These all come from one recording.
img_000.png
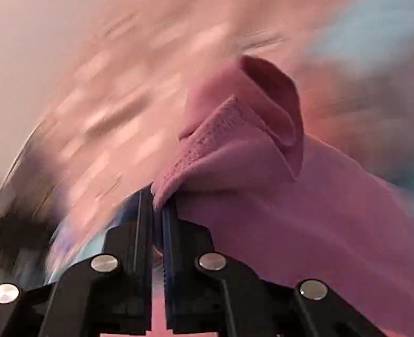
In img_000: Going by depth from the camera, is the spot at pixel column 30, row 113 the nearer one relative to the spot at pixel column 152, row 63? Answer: no
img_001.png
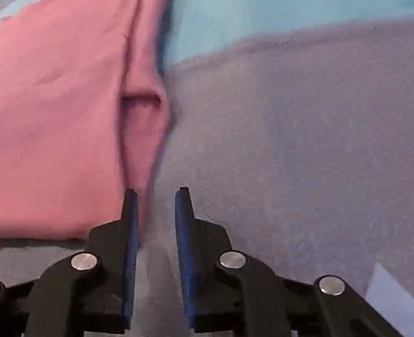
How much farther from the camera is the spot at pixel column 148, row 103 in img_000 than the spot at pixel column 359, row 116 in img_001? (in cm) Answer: 83.2cm
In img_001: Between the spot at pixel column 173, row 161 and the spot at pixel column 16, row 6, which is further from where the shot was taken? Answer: the spot at pixel column 16, row 6
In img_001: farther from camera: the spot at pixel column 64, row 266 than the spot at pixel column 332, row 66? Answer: no
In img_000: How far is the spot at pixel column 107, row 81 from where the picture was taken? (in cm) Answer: 108.6cm
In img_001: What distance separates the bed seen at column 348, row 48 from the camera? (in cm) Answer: 15.7cm
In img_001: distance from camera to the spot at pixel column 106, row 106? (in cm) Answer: 17.4cm
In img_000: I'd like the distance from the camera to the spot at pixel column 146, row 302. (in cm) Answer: 7.6cm
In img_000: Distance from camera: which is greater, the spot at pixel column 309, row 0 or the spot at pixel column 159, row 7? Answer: the spot at pixel column 159, row 7
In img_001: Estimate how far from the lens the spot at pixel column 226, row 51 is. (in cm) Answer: 17.8cm
